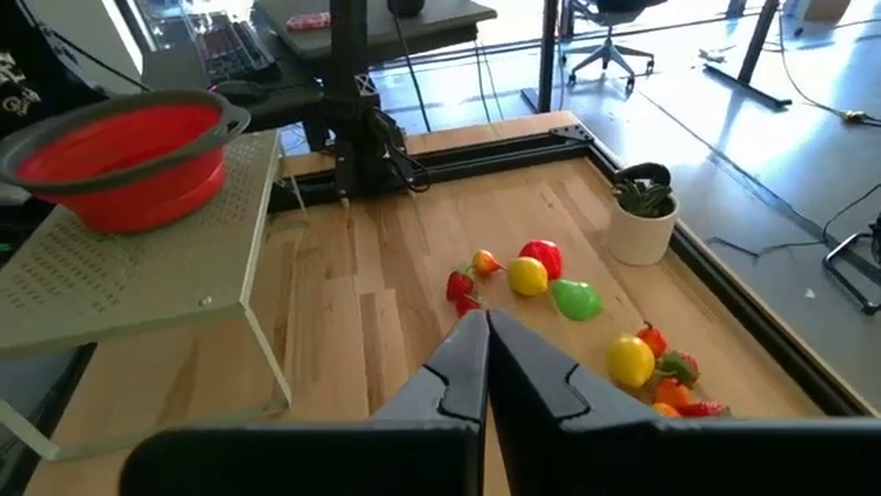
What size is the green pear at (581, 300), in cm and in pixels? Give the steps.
Real size ≈ 5.0 cm
Edge pixels: (555, 300), (600, 300)
Size in the image = 600 - 555 = 45 px
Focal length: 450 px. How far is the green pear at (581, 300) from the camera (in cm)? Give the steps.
Distance = focal length * real size / size in the image = 450 * 5.0 / 45 = 50.0 cm
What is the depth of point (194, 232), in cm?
42.5
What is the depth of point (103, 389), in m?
0.477
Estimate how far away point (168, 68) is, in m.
1.059
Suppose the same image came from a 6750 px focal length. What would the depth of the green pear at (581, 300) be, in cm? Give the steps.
Distance = focal length * real size / size in the image = 6750 * 5.0 / 45 = 750.0 cm
